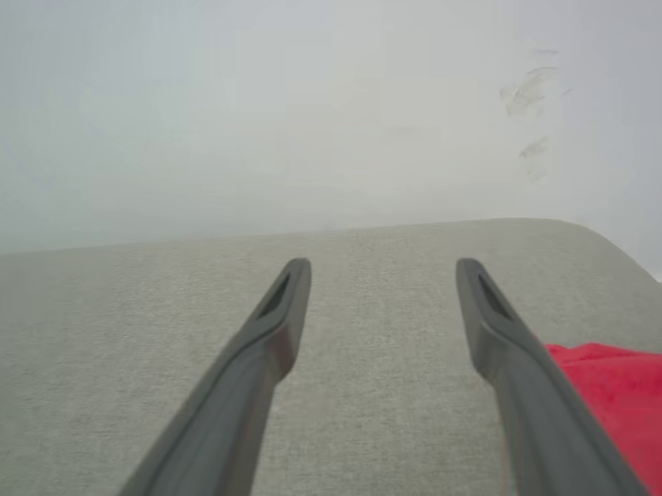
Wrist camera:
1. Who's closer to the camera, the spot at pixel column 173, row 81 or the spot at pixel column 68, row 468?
the spot at pixel column 68, row 468
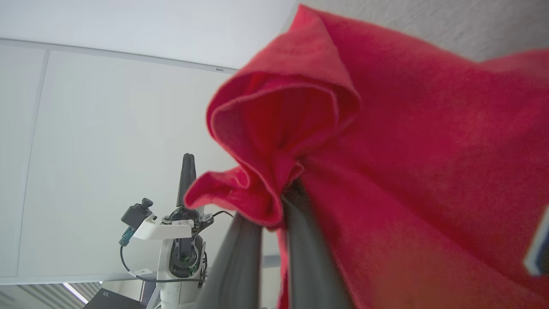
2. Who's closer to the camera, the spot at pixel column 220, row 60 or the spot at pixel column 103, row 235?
the spot at pixel column 103, row 235
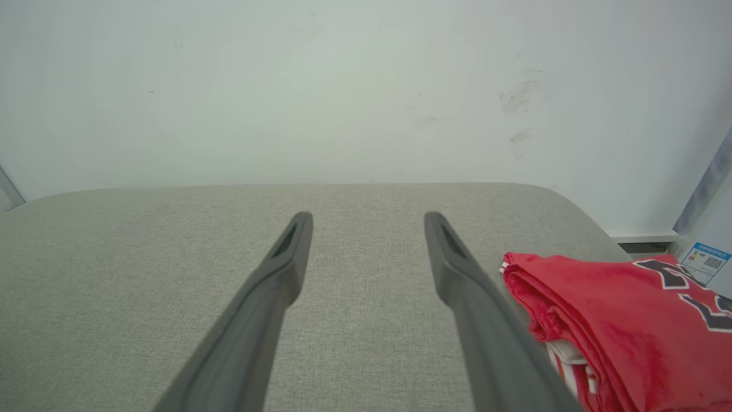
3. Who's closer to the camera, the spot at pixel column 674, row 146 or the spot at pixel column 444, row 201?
the spot at pixel column 444, row 201
